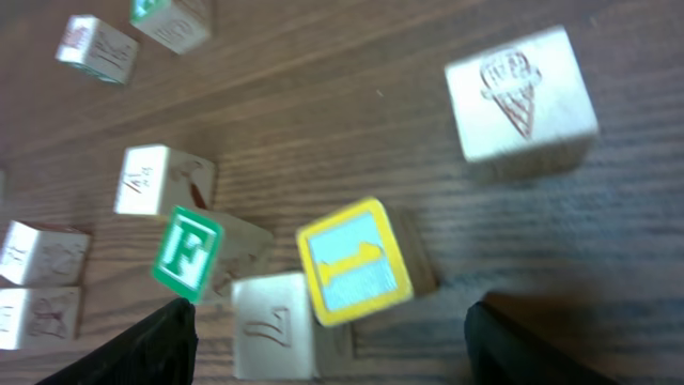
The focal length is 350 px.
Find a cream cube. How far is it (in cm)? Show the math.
Location: (98, 49)
Edges: (87, 73), (109, 26)
Size in pixels = √((109 - 87)² + (73 - 26)²) = 52 px
Physical size ≈ 3.4 cm
Distance = focal length × physical size / size in pixels = 350 × 3.4 / 52 = 22.9 cm
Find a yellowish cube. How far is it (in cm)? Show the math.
Location: (367, 266)
Edges: (344, 208), (380, 310)
Size in pixels = √((380 - 344)² + (310 - 208)²) = 108 px
Physical size ≈ 3.0 cm
Distance = focal length × physical size / size in pixels = 350 × 3.0 / 108 = 9.7 cm
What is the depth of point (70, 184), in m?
0.24
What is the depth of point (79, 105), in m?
0.26
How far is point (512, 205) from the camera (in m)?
0.11
